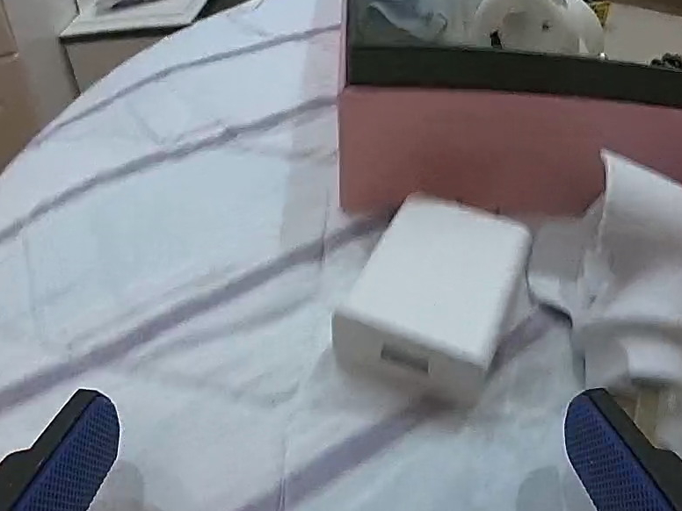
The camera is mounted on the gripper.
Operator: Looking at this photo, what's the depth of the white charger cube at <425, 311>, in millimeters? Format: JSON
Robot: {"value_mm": 126}
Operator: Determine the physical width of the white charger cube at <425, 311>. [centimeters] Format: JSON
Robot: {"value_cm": 3.7}
